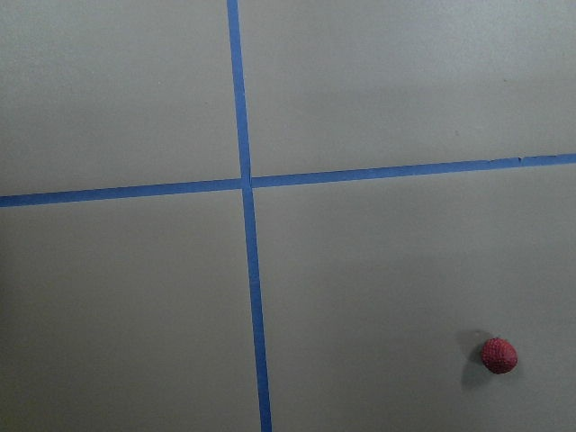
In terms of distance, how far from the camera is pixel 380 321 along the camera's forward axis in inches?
15.37

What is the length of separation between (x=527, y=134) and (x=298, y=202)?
0.766 feet

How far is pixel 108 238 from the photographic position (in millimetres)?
382

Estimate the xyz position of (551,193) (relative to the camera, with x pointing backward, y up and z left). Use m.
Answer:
(-0.405, 0.025, -0.255)

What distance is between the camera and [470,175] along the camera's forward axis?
1.316 ft

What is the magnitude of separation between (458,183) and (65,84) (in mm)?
380

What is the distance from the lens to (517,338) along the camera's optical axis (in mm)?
397

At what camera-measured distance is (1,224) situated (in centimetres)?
37.8

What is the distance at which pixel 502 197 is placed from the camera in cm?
40.2

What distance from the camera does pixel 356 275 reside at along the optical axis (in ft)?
1.282

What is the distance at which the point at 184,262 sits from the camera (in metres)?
0.384

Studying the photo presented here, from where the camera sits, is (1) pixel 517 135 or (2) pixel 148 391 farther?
(1) pixel 517 135

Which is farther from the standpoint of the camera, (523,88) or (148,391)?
(523,88)

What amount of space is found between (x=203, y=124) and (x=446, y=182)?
23.6 centimetres

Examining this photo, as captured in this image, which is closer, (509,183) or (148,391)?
(148,391)

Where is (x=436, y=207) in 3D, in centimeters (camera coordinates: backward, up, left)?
(-39.8, 1.1, -14.0)

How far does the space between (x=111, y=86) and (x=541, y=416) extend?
51.0 centimetres

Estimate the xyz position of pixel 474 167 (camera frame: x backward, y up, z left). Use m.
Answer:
(-0.402, 0.049, -0.179)

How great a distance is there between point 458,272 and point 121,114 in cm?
34.8

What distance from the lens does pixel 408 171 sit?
0.398m

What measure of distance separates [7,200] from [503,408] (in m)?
0.498
